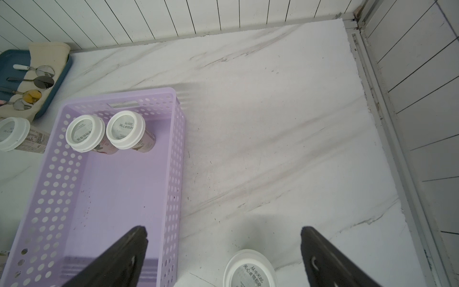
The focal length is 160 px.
finger alignment to the yogurt cup at pixel (249, 269) = Right 1.3 inches, then down 5.9 inches
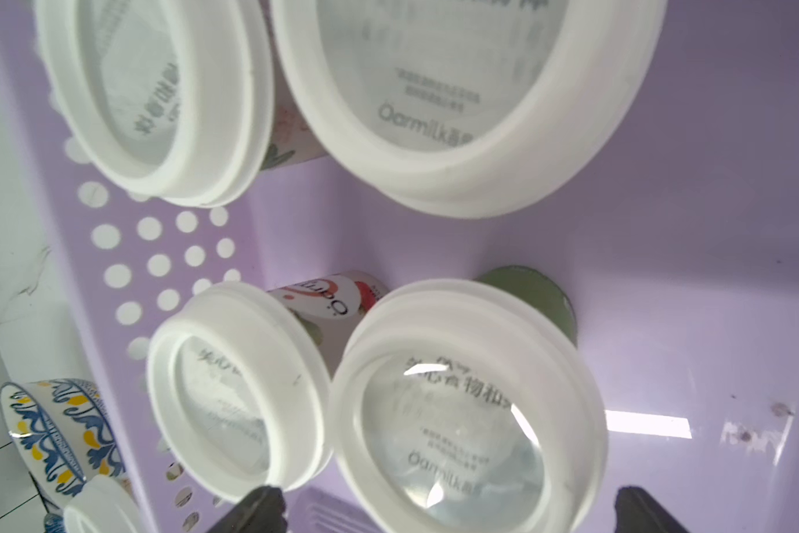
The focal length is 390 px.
finger alignment to the yogurt cup at pixel (467, 431) = Right 0.2 inches, then up 0.4 inches
